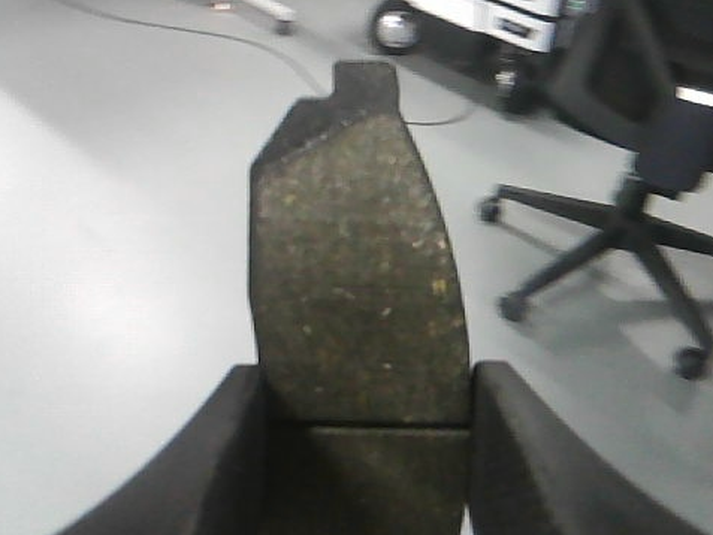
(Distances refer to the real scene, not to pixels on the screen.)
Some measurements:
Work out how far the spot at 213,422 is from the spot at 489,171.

about 1.98 metres

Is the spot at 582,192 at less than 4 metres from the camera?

yes

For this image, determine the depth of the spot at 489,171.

about 2.02 metres

